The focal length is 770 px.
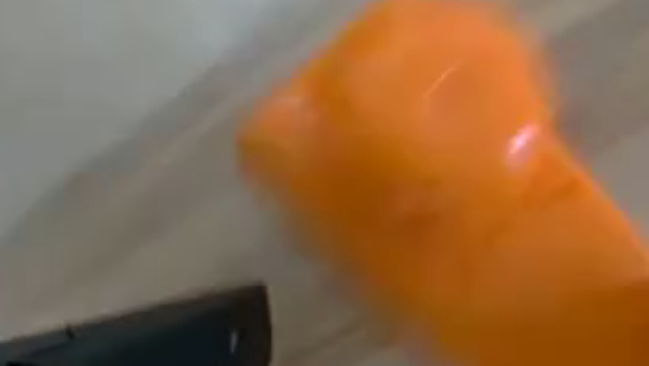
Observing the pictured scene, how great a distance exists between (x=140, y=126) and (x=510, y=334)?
7.2 centimetres

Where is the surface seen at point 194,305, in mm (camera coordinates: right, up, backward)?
(-16, -16, -100)

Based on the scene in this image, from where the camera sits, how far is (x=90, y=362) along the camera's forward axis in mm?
71

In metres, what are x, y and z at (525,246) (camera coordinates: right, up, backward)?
(0.029, -0.009, -0.107)

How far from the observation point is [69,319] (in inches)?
5.40

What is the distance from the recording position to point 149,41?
0.443 ft

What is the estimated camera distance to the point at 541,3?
131 millimetres

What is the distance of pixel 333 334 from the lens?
13.5 centimetres

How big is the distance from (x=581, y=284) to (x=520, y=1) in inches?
2.06

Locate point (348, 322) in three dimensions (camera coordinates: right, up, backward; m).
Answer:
(0.005, -0.024, -0.134)

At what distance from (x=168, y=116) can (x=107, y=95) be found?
0.43 inches

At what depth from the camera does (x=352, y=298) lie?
0.441 feet

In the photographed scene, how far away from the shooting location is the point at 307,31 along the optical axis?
0.133 m

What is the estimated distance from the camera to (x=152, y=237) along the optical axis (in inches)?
5.35

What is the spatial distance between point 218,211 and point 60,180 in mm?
27

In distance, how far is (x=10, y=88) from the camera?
0.448ft

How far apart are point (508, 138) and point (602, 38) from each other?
0.039 m
